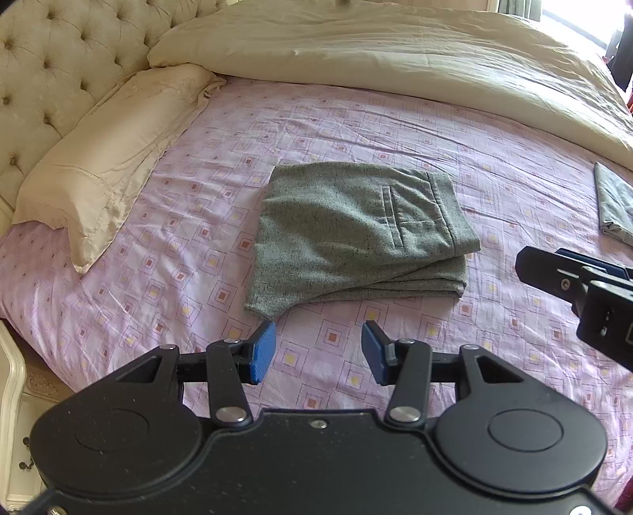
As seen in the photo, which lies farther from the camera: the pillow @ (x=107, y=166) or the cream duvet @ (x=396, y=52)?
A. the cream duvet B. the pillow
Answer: A. the cream duvet
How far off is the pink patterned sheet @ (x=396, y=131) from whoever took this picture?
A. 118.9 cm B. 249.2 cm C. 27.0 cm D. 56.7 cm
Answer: D. 56.7 cm
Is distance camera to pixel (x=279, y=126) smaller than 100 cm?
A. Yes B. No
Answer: A. Yes
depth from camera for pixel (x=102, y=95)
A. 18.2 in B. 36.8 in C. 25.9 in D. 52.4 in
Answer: C. 25.9 in
